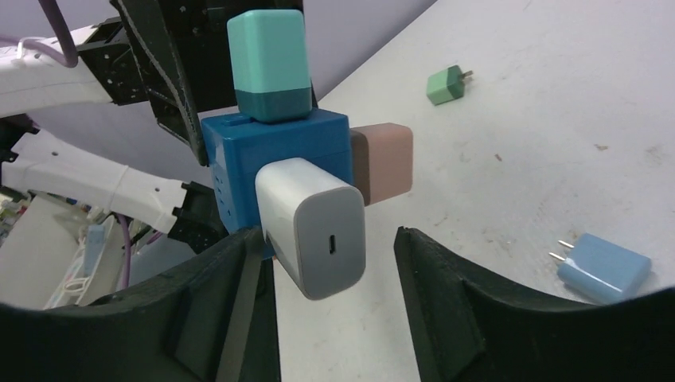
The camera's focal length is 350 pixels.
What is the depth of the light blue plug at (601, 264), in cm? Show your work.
Actual size ≈ 4.3 cm
Edges: (588, 297), (610, 243)
Size in pixels = √((610 - 588)² + (297 - 243)²) = 58 px
Distance from the camera = focal length × actual size / size in pixels = 350 × 4.3 / 58 = 25.9 cm
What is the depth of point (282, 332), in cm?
45.0
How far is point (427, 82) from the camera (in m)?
0.491
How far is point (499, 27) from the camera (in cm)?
49.4
